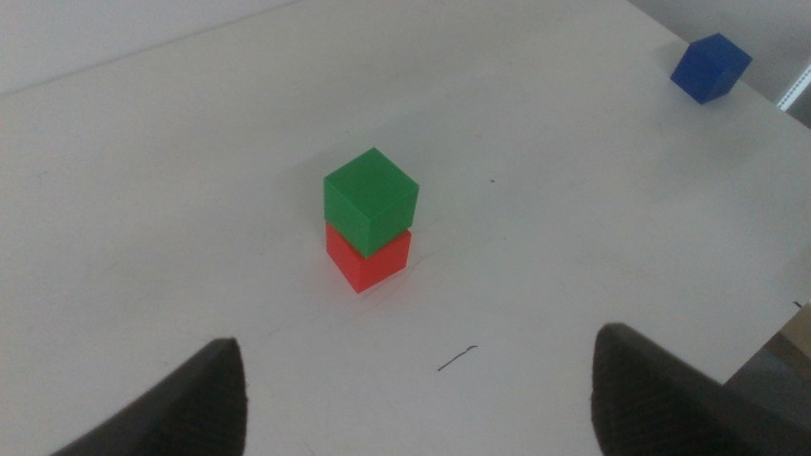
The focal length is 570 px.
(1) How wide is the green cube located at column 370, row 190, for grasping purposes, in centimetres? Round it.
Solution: 7
